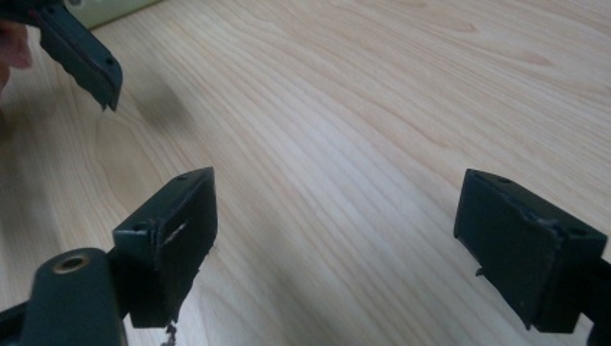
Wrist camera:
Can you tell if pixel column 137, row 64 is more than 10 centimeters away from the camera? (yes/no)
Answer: yes
